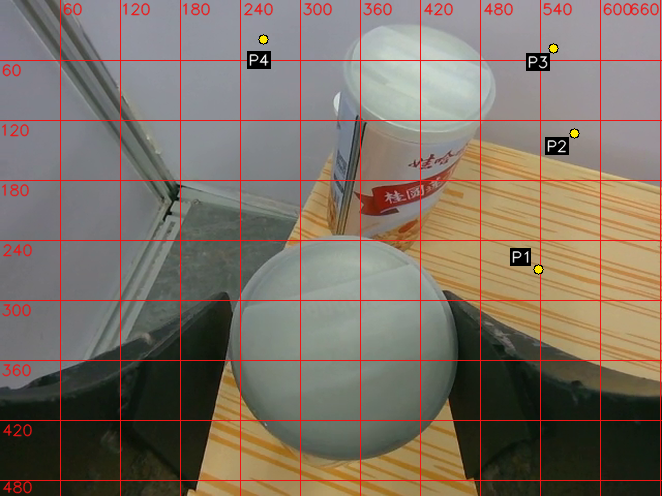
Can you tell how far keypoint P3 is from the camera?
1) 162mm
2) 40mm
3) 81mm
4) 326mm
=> 4
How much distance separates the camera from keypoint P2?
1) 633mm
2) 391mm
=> 2
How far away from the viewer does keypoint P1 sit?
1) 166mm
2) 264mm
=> 2
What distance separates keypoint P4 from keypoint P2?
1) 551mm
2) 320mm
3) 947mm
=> 2
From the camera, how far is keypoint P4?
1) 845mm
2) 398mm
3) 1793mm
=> 2
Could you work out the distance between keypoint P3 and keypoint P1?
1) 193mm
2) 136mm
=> 1
